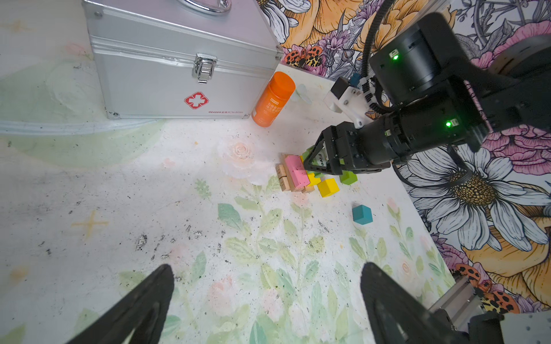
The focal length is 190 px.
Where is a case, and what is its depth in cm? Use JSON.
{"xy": [188, 58], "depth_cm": 26.6}
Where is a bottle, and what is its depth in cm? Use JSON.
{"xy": [280, 89], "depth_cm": 37.5}
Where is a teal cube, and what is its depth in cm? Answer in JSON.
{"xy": [362, 216], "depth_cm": 43.9}
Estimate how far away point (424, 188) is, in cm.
66.6
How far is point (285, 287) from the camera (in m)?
0.310
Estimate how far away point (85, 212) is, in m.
0.237
